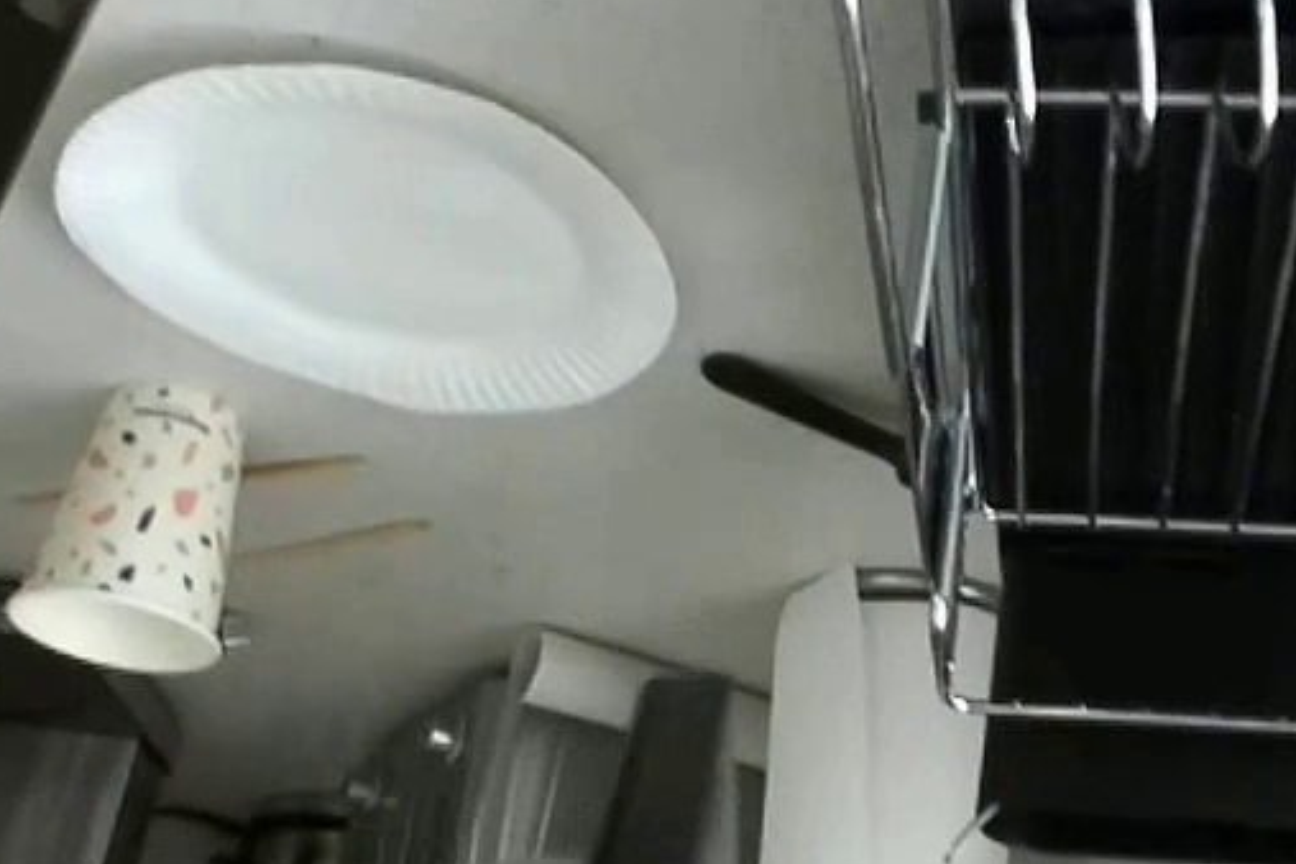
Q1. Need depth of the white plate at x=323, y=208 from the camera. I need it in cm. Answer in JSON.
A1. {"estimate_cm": 69.7}

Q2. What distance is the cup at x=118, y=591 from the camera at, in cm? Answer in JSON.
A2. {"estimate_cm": 78.0}

